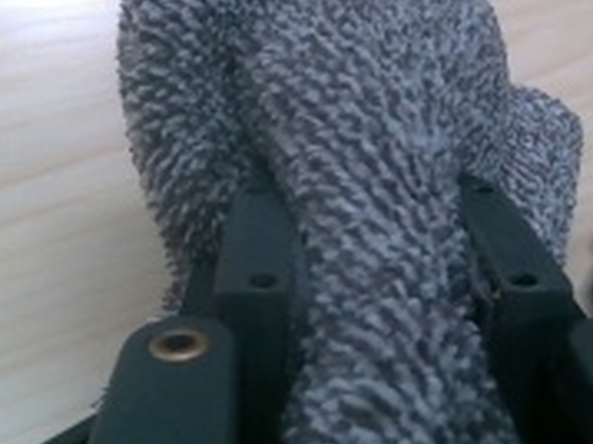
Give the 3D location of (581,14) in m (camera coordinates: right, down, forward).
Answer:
(0.123, -0.090, 0.307)

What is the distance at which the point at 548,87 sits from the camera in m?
0.27

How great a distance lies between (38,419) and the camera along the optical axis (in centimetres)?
15.2

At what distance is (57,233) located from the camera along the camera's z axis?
0.584 feet

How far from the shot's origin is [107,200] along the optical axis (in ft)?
0.61

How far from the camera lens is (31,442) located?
14.8 centimetres

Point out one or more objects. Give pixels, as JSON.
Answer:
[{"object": "grey cloth", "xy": [339, 104]}]

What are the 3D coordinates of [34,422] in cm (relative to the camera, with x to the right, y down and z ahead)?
(-5.4, 4.1, 15.1)

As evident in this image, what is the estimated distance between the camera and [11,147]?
0.19m

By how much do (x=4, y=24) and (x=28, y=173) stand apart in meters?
0.06

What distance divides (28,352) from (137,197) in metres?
0.05

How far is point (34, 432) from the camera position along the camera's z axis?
5.90 inches

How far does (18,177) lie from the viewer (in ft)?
0.60
